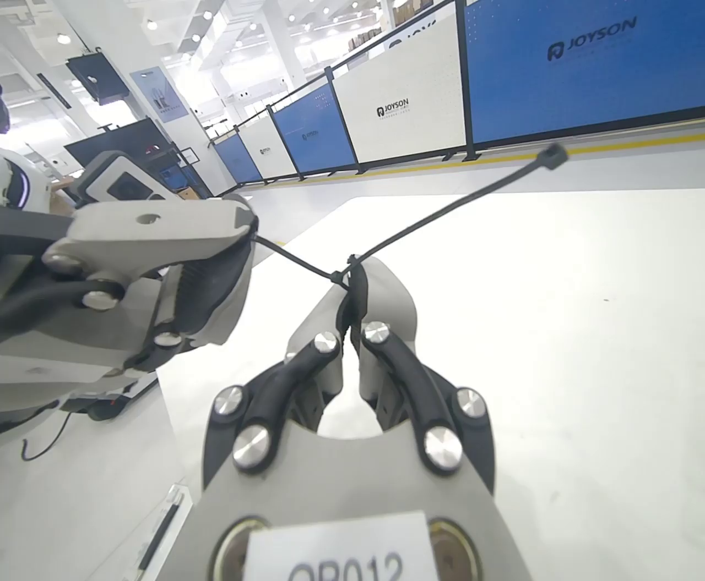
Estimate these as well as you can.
Query: Estimate how far from the lens the table at (552, 358) is. Answer in cm.
Result: about 21 centimeters
Query: camera to the spot at pixel (612, 43) distance pls
Answer in cm.
Result: about 138 centimeters
Query: Is the spot at pixel (561, 521) or is the spot at pixel (505, 403) the farther one from the camera?
Result: the spot at pixel (505, 403)
